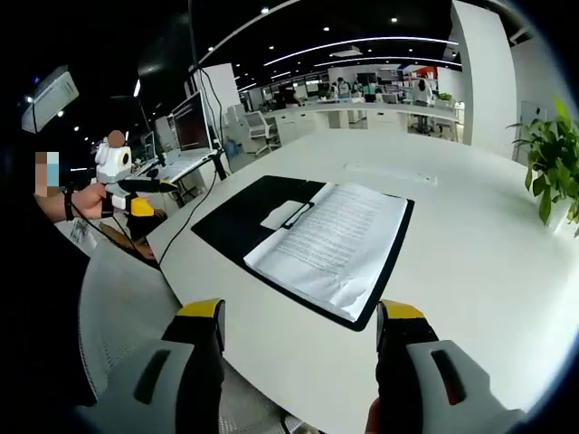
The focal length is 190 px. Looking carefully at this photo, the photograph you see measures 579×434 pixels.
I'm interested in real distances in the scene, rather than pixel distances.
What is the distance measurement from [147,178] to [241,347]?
1.245 ft

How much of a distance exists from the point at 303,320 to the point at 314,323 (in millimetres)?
15

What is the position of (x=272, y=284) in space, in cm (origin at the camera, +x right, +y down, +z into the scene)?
(-3.8, 10.0, 28.7)

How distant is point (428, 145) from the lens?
26.62 inches

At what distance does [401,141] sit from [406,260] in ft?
2.363

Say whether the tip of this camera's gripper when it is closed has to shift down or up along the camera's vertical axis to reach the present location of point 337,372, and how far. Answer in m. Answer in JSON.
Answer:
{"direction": "down", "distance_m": 0.110}

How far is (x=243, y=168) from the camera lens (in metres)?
0.783

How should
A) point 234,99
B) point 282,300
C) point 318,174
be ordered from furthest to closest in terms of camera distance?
point 234,99
point 318,174
point 282,300

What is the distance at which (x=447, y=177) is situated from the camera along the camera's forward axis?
17.09 inches

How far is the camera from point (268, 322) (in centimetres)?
23.5

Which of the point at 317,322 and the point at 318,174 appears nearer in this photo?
the point at 317,322

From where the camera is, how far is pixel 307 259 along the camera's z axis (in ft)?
0.982

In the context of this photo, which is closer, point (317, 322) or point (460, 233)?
point (317, 322)

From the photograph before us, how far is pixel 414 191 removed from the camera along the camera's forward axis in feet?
1.346

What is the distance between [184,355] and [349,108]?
277.5cm

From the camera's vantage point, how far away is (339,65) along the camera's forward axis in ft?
14.479

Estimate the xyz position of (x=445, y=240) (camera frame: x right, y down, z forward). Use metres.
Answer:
(0.272, 0.037, 0.271)

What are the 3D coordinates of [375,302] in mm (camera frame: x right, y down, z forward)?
(106, 110, 225)

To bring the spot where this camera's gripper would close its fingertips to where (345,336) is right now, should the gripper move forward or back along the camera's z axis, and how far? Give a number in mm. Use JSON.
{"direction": "forward", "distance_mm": 73}

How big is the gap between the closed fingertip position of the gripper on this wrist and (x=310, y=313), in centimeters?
12.7

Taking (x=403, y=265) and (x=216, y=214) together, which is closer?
(x=403, y=265)

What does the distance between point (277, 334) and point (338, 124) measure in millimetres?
3480

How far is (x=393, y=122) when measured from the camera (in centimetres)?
188.5

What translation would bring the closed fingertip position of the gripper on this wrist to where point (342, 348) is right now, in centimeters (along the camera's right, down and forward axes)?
(5.0, 9.1, 6.1)

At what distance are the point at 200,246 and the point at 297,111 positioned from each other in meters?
2.837

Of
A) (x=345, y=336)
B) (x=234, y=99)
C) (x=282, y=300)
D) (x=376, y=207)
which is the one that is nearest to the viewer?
(x=345, y=336)

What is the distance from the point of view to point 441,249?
0.260 meters
